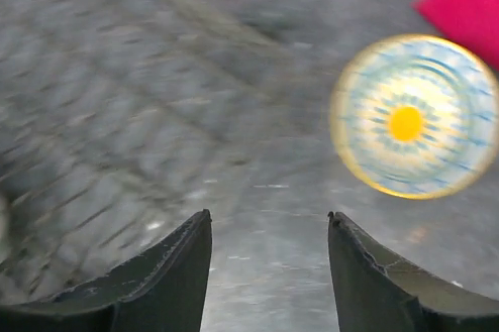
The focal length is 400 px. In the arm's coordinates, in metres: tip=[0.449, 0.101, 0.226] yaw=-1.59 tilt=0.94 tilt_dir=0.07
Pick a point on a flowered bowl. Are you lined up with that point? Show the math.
Flowered bowl: pixel (418, 113)
Where the gripper would land if it went straight down: (299, 209)
Offset right in the image ≈ 0.101 m
Offset up in the image ≈ 0.081 m
Image right, in the arm's axes = (cos(yaw), sin(yaw)) = (cos(-1.59), sin(-1.59)) = (-0.019, -1.000)
Image up, in the arm's axes = (-sin(yaw), cos(yaw)) = (1.000, -0.019)
Move = offset right × image right + offset up × image up = 0.101 × (-0.019, -1.000) + 0.081 × (1.000, -0.019) = (0.079, -0.103) m
Goal = tip + move = (0.449, 0.101) + (0.079, -0.103) = (0.528, -0.002) m
Length of the move = √(0.079² + (-0.103)²) = 0.130 m
Lined up (within 0.02 m)? 0.130 ≥ 0.02, so no
